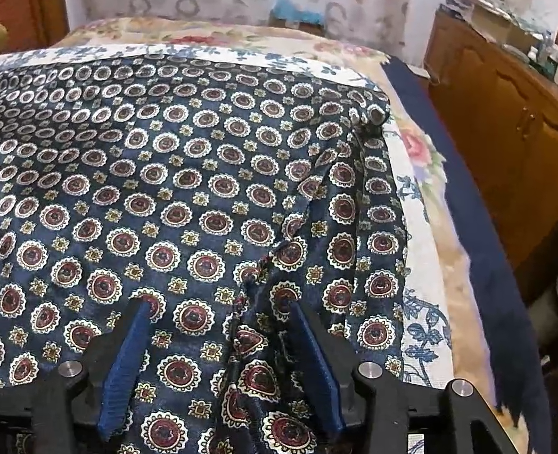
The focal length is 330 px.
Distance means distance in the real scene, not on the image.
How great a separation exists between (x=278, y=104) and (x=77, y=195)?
13.5 centimetres

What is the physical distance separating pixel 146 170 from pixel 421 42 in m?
2.19

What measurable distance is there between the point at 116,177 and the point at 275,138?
92 millimetres

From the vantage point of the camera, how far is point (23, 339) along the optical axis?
90 mm

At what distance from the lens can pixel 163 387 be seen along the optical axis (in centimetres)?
9.5

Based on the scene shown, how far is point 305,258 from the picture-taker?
0.14m

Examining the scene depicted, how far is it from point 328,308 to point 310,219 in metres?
0.04

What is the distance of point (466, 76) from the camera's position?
1.34m

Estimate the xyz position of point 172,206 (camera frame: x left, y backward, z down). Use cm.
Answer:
(5.0, -14.9, -1.0)

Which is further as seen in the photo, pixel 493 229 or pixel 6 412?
pixel 493 229

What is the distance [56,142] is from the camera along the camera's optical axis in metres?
0.17

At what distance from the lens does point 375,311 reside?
0.412 ft

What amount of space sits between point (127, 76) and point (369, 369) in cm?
24.0

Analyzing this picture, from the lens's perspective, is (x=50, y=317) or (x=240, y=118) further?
(x=240, y=118)

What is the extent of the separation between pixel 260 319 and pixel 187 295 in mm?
30

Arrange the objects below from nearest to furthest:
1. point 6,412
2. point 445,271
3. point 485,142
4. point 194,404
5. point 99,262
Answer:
1. point 6,412
2. point 194,404
3. point 99,262
4. point 445,271
5. point 485,142

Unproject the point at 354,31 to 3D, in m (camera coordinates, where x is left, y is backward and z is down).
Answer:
(-0.509, -1.698, -1.165)

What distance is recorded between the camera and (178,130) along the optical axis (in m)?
0.18

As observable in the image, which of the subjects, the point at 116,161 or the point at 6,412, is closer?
the point at 6,412

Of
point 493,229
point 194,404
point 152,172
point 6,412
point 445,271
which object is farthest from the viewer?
point 493,229

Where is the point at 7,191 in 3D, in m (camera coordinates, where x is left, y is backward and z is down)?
(0.149, -0.135, -0.020)

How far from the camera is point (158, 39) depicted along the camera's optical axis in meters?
1.03

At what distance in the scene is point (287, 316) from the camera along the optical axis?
119mm
